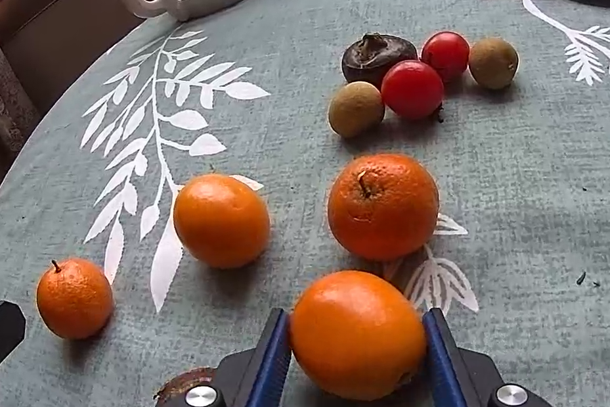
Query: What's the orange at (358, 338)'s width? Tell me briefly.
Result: Maybe 3.6 centimetres.
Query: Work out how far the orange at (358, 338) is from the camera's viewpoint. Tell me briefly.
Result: Roughly 10.4 centimetres.
